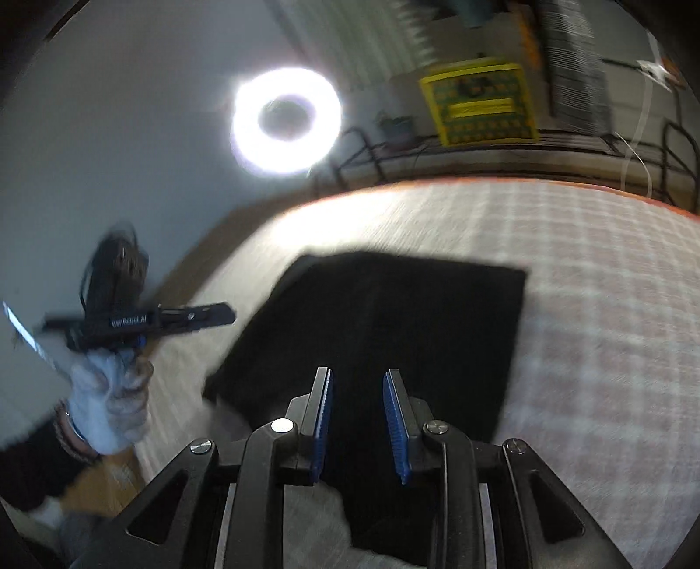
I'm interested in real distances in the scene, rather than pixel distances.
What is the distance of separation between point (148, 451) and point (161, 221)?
242.5 cm

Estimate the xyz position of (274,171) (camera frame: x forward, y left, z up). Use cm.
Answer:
(62.9, 20.3, 33.8)

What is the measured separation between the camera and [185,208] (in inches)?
83.21

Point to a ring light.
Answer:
(287, 121)

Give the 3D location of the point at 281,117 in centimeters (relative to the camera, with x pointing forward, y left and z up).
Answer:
(55.5, 18.1, 46.5)

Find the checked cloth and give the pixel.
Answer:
(591,307)

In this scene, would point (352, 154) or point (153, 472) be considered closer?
point (153, 472)

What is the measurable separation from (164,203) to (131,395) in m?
2.540

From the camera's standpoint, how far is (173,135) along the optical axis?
171.9 cm

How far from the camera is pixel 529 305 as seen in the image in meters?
0.213

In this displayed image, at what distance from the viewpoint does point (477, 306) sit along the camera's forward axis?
0.225m

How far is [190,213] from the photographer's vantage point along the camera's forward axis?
2165mm

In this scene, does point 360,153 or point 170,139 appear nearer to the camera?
point 360,153

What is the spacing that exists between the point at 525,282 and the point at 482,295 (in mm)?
50

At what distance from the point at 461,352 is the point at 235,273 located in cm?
53.2

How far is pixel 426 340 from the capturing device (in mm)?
222

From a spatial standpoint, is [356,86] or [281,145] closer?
[281,145]

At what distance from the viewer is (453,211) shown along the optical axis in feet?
1.190

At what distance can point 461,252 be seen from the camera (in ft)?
0.984
